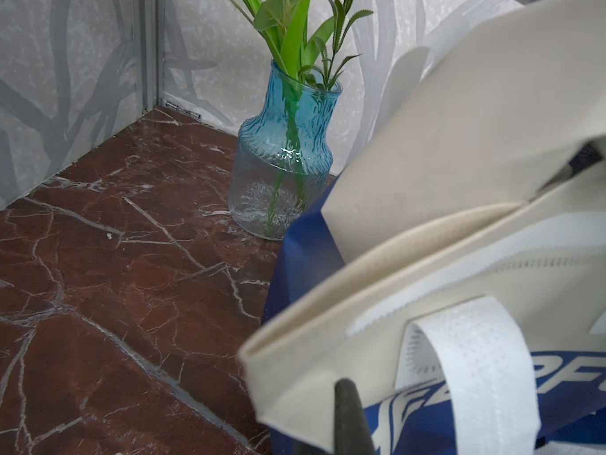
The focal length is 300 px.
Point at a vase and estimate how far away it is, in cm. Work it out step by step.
Pixel: (282, 163)
Endpoints: (264, 238), (300, 82)
Size in pixels = √((300 - 264)² + (238 - 82)²) = 160 px
Physical size ≈ 18.8 cm
Depth = focal length × physical size / size in pixels = 300 × 18.8 / 160 = 35.2 cm
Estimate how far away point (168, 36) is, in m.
0.50
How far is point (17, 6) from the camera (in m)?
0.31
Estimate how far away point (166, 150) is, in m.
0.46
